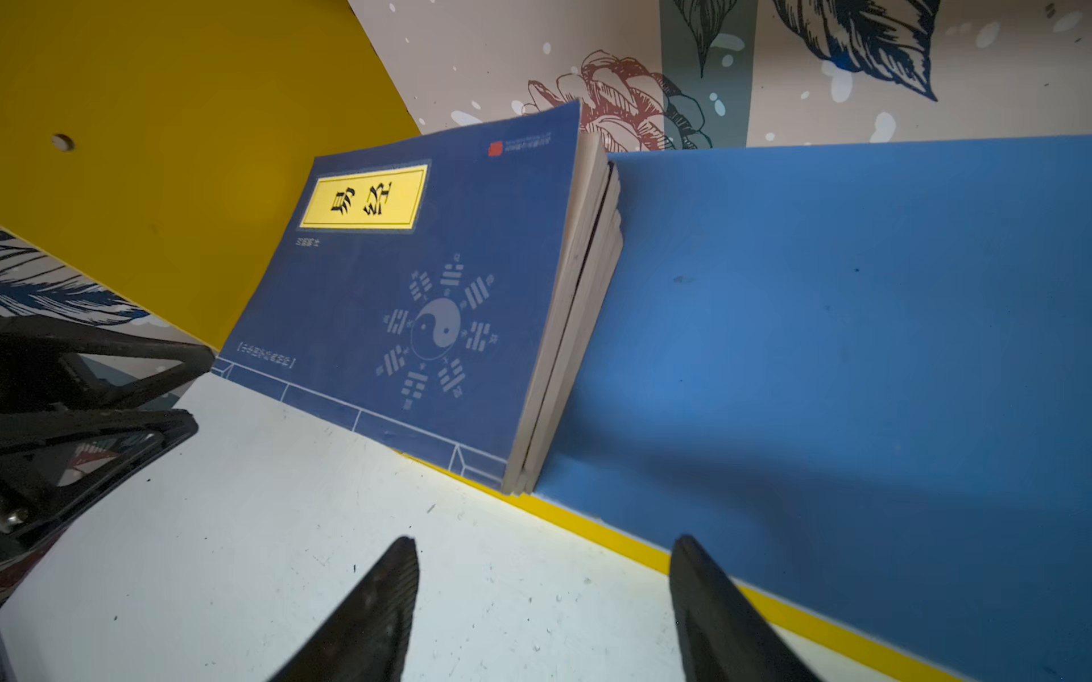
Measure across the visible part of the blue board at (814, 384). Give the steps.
True span: about 19.4 cm
Opposite edges: (814, 147), (814, 609)
Apparent span = 609 - 147 = 462 px
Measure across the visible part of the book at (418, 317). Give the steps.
True span: about 13.1 cm
Opposite edges: (370, 437), (499, 121)
Apparent span = sqrt((499 - 370)^2 + (437 - 121)^2) = 341 px
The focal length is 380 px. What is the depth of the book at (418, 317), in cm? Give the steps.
Depth = focal length * true span / apparent span = 380 * 13.1 / 341 = 14.6 cm
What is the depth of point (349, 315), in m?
0.178
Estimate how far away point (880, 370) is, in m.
0.136
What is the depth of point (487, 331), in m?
0.141
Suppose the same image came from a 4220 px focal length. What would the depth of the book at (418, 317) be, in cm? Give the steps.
Depth = focal length * true span / apparent span = 4220 * 13.1 / 341 = 162.1 cm
